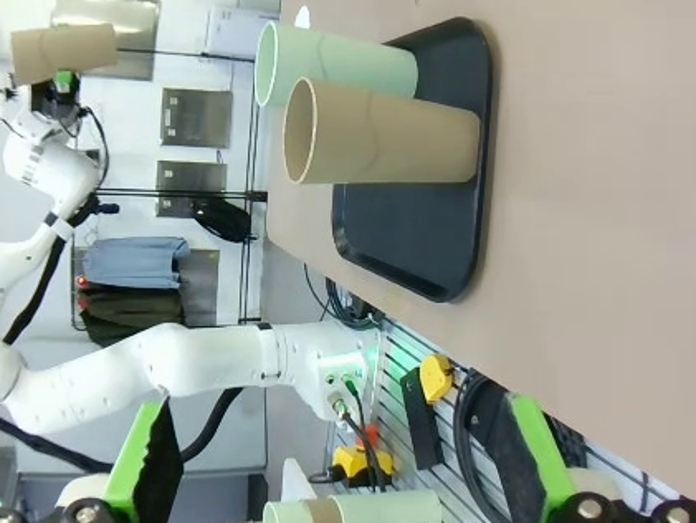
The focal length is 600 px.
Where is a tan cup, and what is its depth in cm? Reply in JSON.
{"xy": [346, 134], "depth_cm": 44.0}
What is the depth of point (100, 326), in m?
3.77
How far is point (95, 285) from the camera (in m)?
3.84
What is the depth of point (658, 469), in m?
0.31
